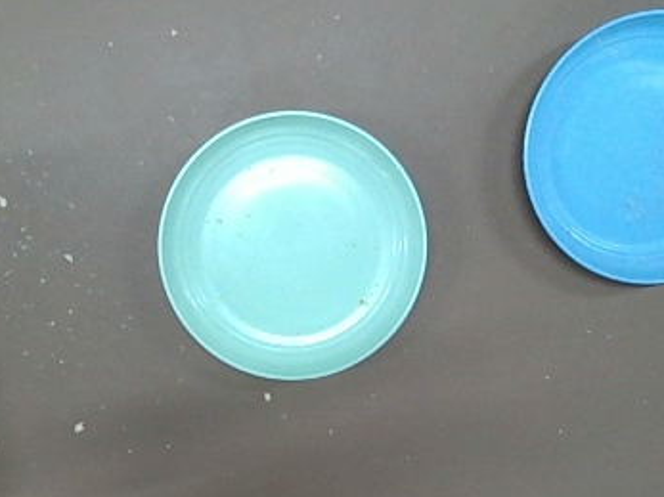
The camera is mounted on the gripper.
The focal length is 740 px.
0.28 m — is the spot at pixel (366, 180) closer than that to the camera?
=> No.
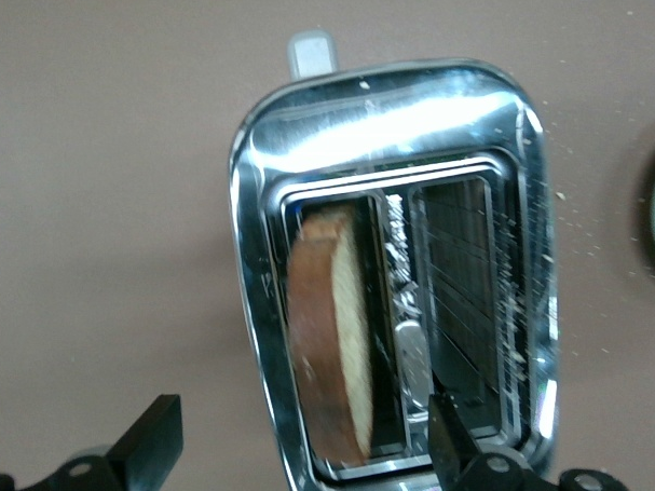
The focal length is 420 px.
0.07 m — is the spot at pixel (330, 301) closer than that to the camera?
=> No.
